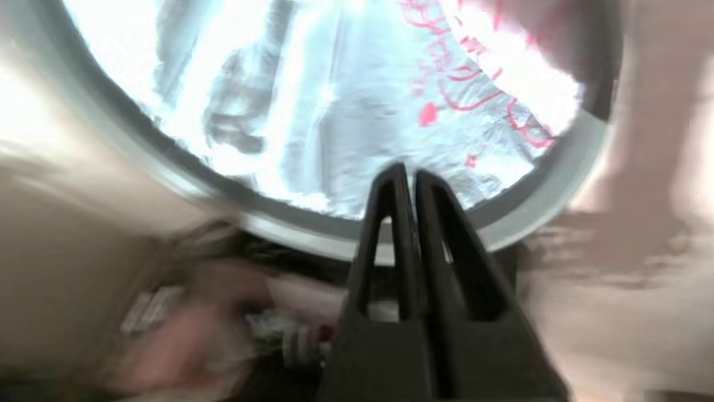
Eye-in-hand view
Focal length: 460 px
Query: distance from camera to point (144, 35) (centimetres)? Digits only.
Result: 23.0
Query: Straight-line distance, point (90, 152) to point (15, 68) (centimetres)? Digits only.
Result: 18.0
Query: What is the depth value of point (15, 68) (centimetres)? Digits only.
Result: 75.5
Query: Point (145, 240) closer than point (239, 272)? (Y/N)
Result: N
Query: How far back from the lens is point (663, 142) (centimetres)? Digits only.
Result: 49.2
